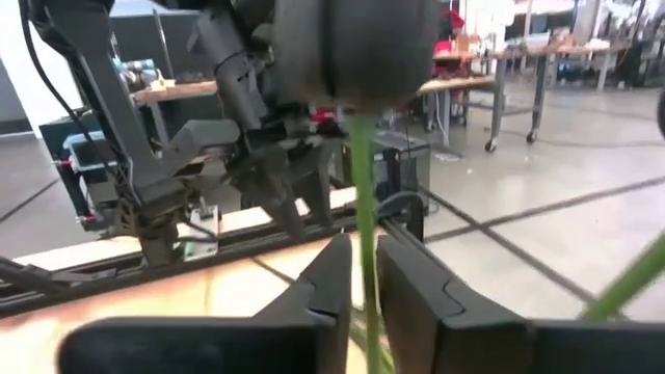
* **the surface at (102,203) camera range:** 2.4 m
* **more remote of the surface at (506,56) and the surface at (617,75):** the surface at (617,75)
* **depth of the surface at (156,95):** 2.3 m
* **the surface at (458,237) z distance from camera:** 2.1 m
